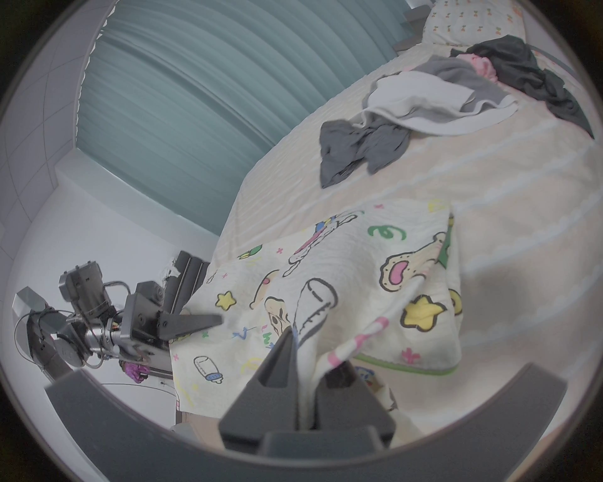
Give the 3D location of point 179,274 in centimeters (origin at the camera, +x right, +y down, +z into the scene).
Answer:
(-155.4, 41.6, 175.1)

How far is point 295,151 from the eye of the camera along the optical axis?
2.359 ft

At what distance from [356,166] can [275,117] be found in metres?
1.219

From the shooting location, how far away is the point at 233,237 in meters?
0.729

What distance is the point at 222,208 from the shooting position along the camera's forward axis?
191.8 cm

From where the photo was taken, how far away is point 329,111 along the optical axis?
0.704 metres

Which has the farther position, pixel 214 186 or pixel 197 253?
pixel 197 253

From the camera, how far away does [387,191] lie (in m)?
0.253

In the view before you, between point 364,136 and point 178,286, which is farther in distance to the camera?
point 178,286

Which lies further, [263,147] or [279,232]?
[263,147]

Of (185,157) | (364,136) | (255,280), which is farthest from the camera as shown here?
(185,157)

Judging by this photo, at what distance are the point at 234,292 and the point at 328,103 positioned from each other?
1143mm

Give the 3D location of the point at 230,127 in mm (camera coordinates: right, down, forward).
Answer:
(-624, -997, 1174)

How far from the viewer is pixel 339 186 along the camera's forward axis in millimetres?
355

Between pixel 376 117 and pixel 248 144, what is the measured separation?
4.499 ft

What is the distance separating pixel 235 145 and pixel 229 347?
5.363 feet

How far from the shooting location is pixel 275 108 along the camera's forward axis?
1.080m

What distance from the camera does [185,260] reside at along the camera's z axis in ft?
6.164

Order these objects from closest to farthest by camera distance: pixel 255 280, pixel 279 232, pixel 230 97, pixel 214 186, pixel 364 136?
pixel 255 280
pixel 364 136
pixel 279 232
pixel 230 97
pixel 214 186

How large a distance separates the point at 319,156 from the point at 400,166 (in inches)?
12.60

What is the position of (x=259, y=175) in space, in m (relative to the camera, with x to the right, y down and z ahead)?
(-0.261, -0.415, 0.966)

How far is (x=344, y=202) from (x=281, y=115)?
50.47 inches

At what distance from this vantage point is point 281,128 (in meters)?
1.218
